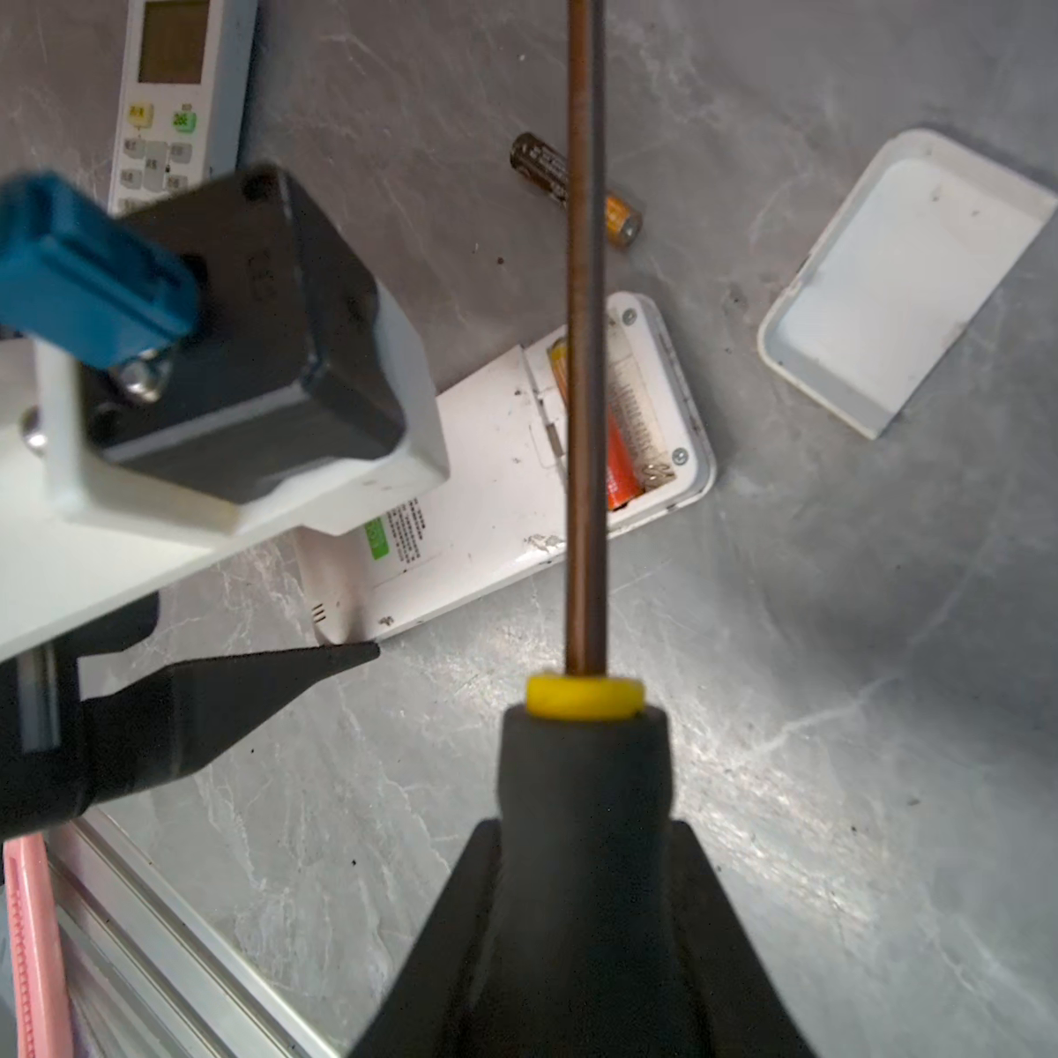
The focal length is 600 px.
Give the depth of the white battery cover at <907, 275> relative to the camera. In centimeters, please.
Close to 13.6 centimeters.

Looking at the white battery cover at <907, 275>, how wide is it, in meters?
Best guess: 0.038 meters.

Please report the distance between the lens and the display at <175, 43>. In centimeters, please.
Maybe 21.7 centimeters.

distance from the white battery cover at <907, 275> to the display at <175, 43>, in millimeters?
About 261 millimeters.

